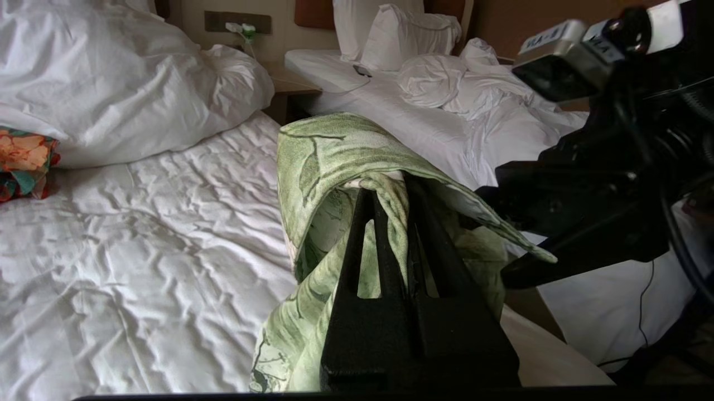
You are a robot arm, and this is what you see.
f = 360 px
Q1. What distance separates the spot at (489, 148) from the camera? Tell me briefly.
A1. Its depth is about 49.8 inches.

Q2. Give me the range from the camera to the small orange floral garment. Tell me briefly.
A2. 25.9 inches from the camera.

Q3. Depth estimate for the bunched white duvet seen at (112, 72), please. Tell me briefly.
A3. It's roughly 30.6 inches from the lens.

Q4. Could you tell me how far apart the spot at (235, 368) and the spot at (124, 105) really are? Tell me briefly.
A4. Just about 25.4 inches.

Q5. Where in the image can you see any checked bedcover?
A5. I'd need a view that shows the checked bedcover, and this one doesn't.

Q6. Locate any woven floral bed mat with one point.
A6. I don't see the woven floral bed mat anywhere in the frame.

